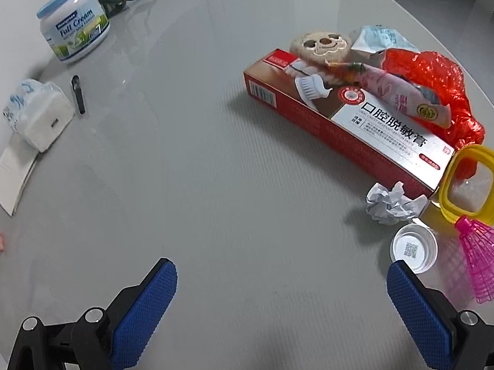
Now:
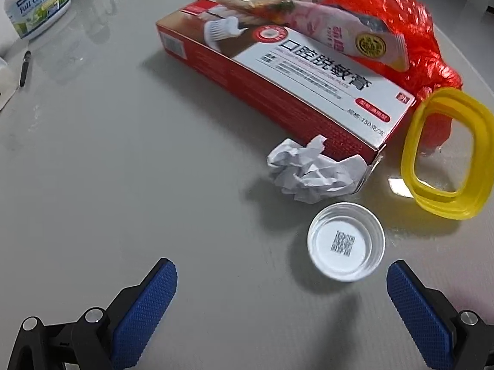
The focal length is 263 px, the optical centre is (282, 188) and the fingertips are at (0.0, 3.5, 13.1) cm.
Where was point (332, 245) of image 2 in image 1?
[404, 251]
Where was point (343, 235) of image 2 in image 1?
[410, 244]
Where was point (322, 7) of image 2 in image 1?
[390, 75]
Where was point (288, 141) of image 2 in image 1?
[377, 184]
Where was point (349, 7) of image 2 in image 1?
[406, 71]
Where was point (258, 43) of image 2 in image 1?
[345, 105]
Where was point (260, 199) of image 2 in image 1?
[355, 223]
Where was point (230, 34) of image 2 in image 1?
[320, 94]
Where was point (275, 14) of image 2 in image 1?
[347, 73]
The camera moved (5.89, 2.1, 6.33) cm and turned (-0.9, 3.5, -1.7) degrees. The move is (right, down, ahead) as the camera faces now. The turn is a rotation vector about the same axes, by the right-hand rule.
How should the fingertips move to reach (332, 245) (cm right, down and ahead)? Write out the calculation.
Match in image 1: (404, 251)
Lens distortion: too large to triangulate
Depth by eye ≈ 13.4 cm
Right of the camera = (x − centre x) × depth ÷ focal length = (332 − 282) × 13.4 ÷ 263 = 2.5 cm
Down from the camera = (y − centre y) × depth ÷ focal length = (245 − 188) × 13.4 ÷ 263 = 2.9 cm
From the fingertips = (right, down, depth) − fingertips = (2.5, 2.9, 13.4) − (0.0, 3.5, 13.1) = (2.5, -0.6, 0.3) cm
Between the fingers? maybe
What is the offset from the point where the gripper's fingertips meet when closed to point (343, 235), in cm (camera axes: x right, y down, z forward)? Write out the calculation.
Match in image 1: (410, 244)
Lens distortion: too large to triangulate
Depth by eye ≈ 13.7 cm
Right of the camera = (x − centre x) × depth ÷ focal length = (343 − 282) × 13.7 ÷ 263 = 3.2 cm
Down from the camera = (y − centre y) × depth ÷ focal length = (235 − 188) × 13.7 ÷ 263 = 2.4 cm
From the fingertips = (right, down, depth) − fingertips = (3.2, 2.4, 13.7) − (0.0, 3.5, 13.1) = (3.2, -1.1, 0.6) cm
Between the fingers? maybe
